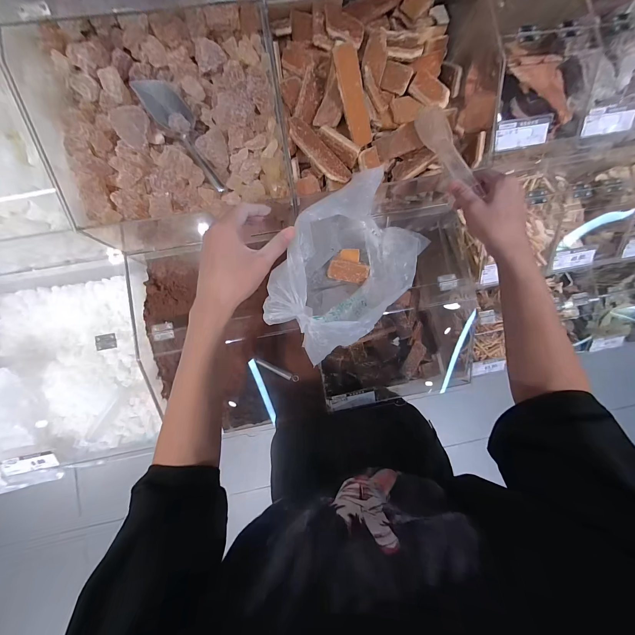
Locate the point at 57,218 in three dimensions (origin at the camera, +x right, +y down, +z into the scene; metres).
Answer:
(-0.441, -0.168, 0.457)

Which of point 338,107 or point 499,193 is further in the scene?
point 338,107

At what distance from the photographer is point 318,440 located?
0.514 m

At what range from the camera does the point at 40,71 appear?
40.5 cm

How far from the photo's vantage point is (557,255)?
1.967ft

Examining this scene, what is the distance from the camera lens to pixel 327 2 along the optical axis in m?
0.471

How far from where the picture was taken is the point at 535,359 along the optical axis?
0.344m

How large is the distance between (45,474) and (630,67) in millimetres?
1372

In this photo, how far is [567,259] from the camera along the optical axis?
1.954 ft

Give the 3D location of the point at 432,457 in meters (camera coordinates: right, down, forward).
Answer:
(0.186, 0.227, 0.437)

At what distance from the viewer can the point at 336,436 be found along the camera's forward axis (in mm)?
518

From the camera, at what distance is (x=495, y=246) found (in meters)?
0.359

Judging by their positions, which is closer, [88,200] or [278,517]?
[278,517]

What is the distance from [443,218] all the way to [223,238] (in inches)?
23.42

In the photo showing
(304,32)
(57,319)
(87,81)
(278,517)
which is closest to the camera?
(278,517)

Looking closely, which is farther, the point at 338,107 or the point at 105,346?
the point at 105,346

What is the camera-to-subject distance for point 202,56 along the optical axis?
0.432 m

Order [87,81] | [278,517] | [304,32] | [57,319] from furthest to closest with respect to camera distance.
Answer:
[57,319]
[304,32]
[87,81]
[278,517]

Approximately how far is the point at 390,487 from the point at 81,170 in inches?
25.01

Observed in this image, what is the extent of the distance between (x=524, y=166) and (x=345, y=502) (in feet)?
2.374

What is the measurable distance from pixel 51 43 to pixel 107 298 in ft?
1.463

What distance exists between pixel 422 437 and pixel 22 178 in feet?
2.603

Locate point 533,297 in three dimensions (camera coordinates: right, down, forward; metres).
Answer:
(0.272, -0.025, 0.340)
